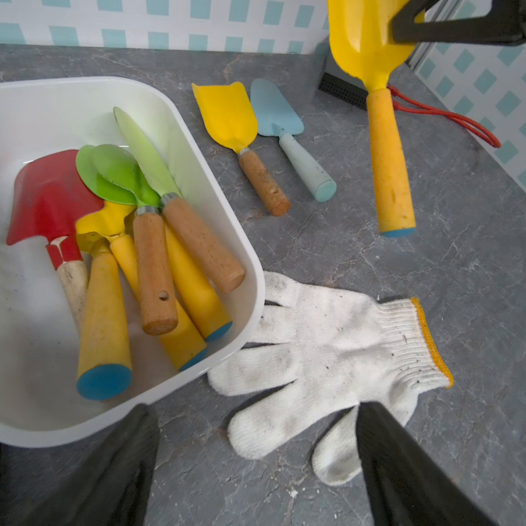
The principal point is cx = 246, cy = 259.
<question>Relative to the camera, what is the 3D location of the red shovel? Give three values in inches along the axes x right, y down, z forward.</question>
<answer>(-5.8, -1.5, 8.6)</answer>
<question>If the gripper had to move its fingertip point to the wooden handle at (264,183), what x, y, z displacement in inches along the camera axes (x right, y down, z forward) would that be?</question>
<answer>(0.5, -4.6, 7.7)</answer>
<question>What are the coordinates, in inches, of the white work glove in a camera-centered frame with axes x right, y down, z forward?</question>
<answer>(3.3, 3.0, 9.8)</answer>
